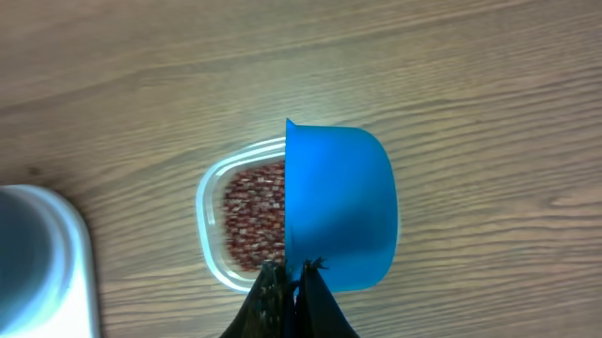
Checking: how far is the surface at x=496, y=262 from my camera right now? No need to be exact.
30 centimeters
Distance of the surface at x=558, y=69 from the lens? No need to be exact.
31 centimeters
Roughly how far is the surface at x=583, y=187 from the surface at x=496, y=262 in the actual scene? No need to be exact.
11 centimeters
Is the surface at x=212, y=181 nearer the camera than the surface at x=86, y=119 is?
Yes
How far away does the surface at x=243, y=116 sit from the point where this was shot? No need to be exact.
33 centimeters
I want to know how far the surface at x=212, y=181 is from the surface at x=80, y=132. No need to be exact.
20 centimeters
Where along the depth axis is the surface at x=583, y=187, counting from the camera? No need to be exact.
30 centimeters
